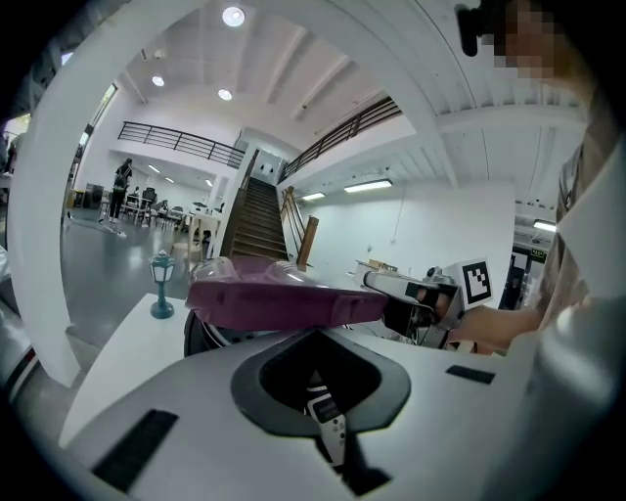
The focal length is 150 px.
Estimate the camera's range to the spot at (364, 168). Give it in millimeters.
Approximately 2689 millimeters.
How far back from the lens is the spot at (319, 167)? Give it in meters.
Approximately 3.032 meters.
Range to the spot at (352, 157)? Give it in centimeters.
Approximately 216.8 centimeters.
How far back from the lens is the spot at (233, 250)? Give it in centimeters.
Approximately 253.6 centimeters.
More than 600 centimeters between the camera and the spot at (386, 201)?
No.
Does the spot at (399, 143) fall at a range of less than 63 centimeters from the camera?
No.
